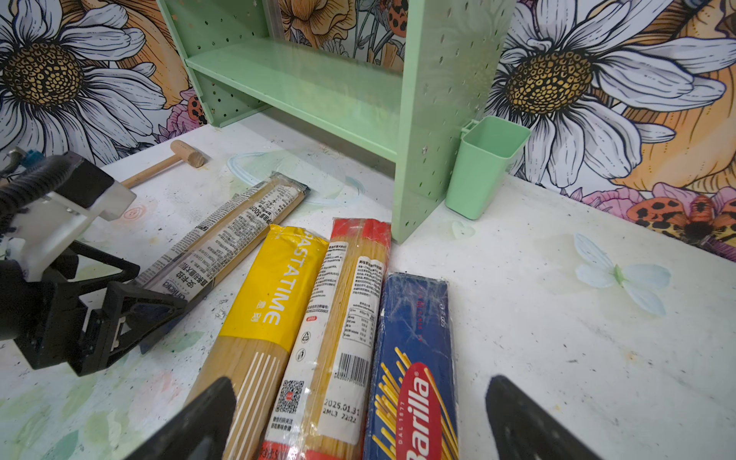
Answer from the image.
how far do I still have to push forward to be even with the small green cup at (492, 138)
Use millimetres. 322
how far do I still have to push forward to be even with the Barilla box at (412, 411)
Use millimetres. 58
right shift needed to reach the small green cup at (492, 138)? Yes.
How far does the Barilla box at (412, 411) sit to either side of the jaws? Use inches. 1.6 right
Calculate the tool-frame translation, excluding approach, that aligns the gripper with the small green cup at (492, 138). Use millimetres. 190 right, 47 up
